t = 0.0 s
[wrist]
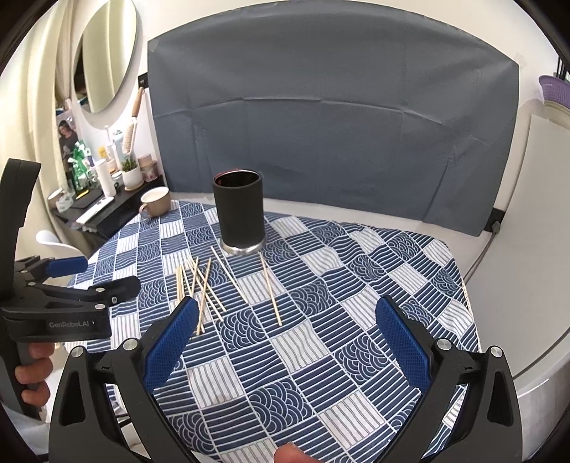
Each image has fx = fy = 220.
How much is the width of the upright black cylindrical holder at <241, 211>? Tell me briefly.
Something like 3.9 inches.
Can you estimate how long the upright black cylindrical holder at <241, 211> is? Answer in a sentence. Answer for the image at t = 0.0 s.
I'd guess 7.7 inches.
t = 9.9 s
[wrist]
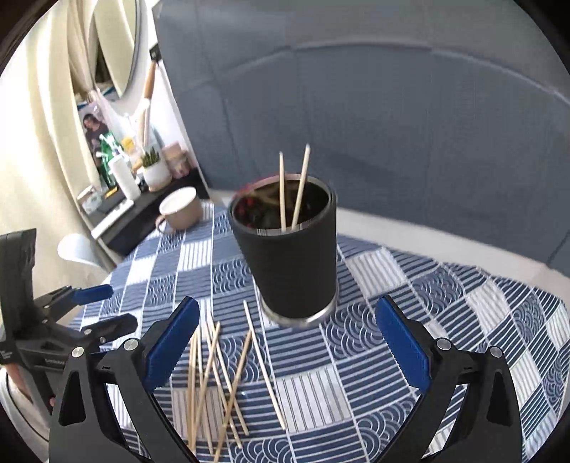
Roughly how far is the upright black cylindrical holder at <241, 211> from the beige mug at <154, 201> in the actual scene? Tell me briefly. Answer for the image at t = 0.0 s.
Somewhere around 13.5 inches.
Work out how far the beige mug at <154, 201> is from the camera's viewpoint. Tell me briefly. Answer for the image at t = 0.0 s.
Roughly 22.8 inches.
